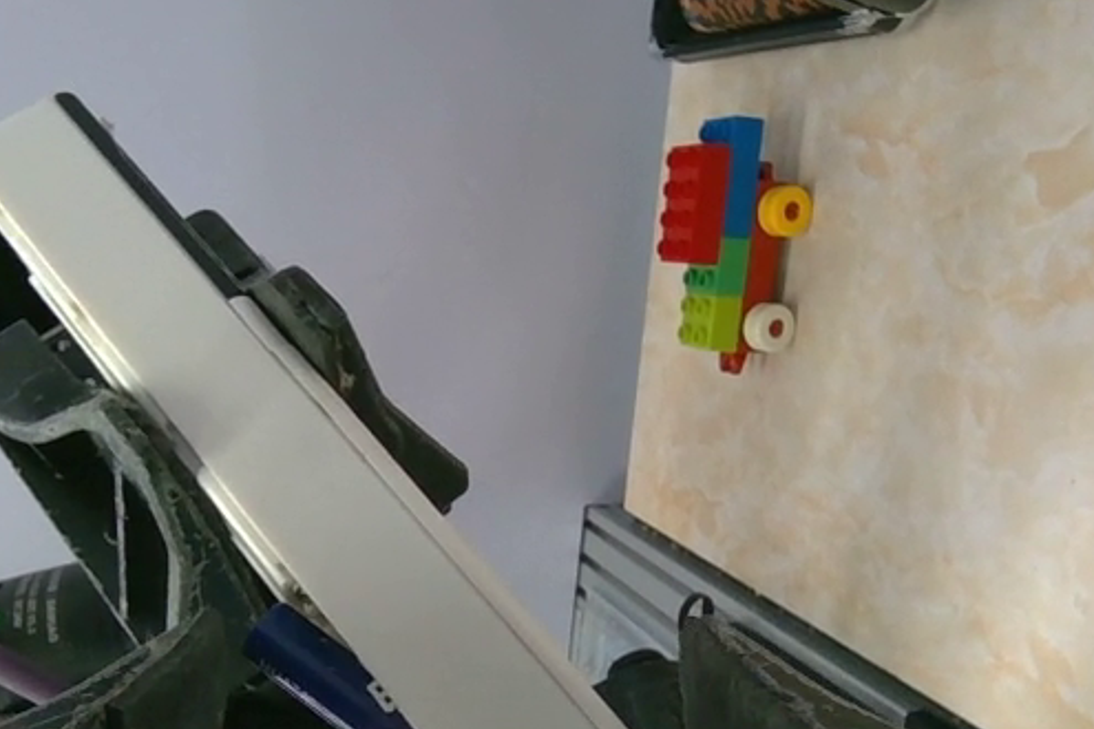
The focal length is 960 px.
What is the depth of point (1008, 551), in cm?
41.8
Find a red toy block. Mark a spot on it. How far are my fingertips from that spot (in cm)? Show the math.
Where the fingertips would meet: pixel (452, 631), depth ≈ 14.9 cm
Red toy block: pixel (695, 188), depth ≈ 52.2 cm
Ahead = object depth − fingertip depth = 52.2 − 14.9 = 37.3 cm
Right of the fingertips ≈ 12.3 cm
Down from the fingertips ≈ -19.0 cm
Straight-line distance = √(ahead² + right² + down²) = √(37.3² + 12.3² + (-19.0)²) = 43.6 cm
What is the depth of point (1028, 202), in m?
0.401
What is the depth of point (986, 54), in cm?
41.8
